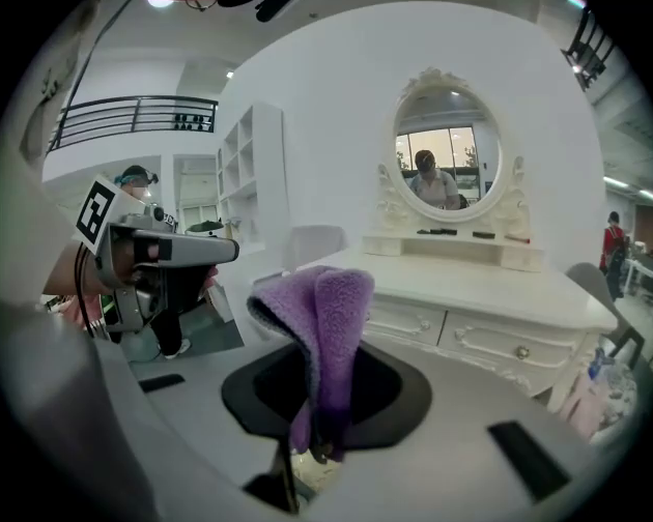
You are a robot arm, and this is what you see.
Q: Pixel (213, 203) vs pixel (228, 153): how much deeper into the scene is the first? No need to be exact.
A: 221 cm.
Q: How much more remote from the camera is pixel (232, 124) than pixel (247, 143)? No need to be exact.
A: 56 cm.
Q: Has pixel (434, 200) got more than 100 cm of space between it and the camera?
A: No.
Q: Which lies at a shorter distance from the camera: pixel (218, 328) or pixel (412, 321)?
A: Pixel (412, 321).
